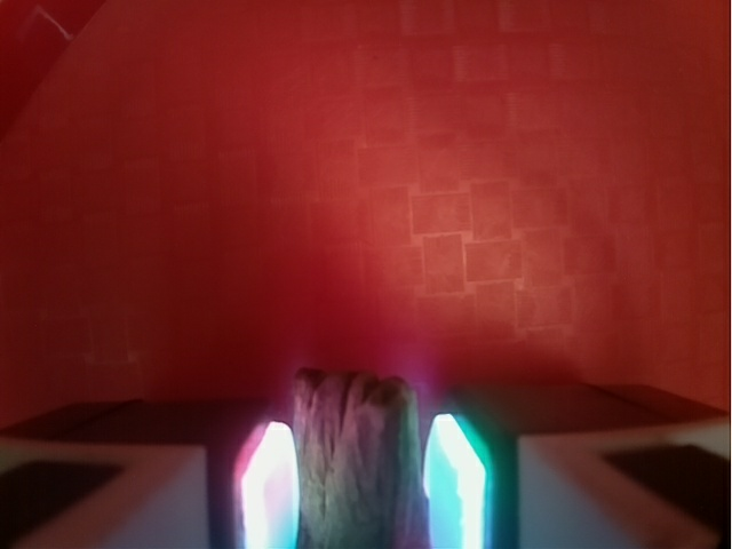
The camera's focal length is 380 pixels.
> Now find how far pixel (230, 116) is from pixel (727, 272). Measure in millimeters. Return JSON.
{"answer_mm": 105}
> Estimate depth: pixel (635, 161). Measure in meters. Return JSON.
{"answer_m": 0.068}
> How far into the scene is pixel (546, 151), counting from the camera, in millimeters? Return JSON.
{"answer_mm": 69}
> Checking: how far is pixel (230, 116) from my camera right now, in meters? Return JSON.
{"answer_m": 0.071}
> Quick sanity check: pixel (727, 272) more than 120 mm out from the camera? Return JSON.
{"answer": false}
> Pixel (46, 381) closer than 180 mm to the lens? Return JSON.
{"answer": true}
